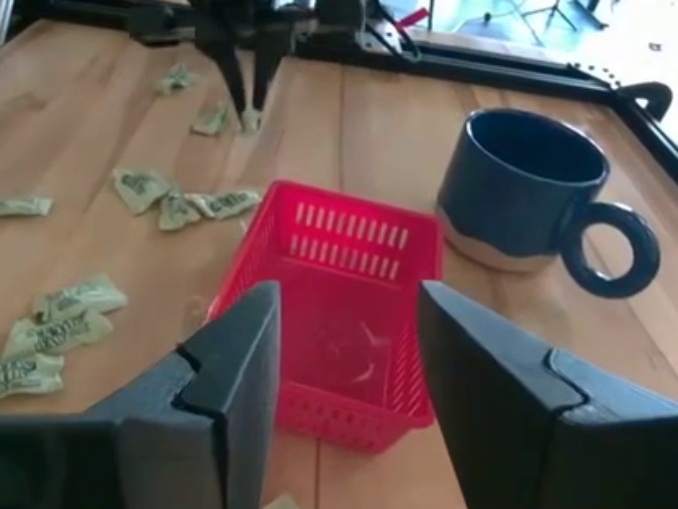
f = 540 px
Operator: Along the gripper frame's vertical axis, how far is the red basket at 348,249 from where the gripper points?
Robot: Down: 9.0cm.
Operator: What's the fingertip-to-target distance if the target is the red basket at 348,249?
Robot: Approximately 25.1cm.
